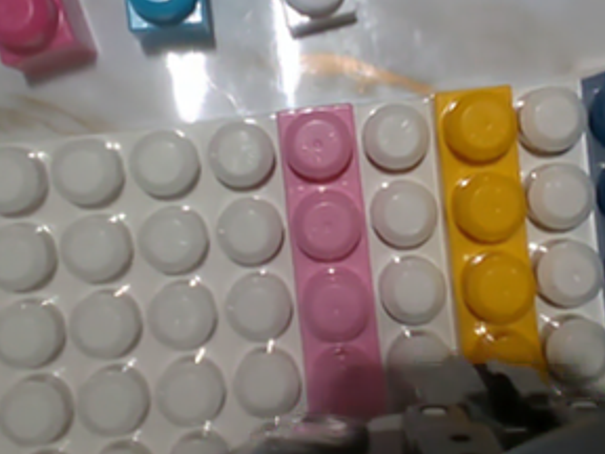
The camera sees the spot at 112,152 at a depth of 39.0 cm.
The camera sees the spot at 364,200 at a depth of 40.2 cm.
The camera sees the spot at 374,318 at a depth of 39.2 cm.
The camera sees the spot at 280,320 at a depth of 39.5 cm.
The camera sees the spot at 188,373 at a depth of 39.5 cm.
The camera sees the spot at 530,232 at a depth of 40.0 cm.
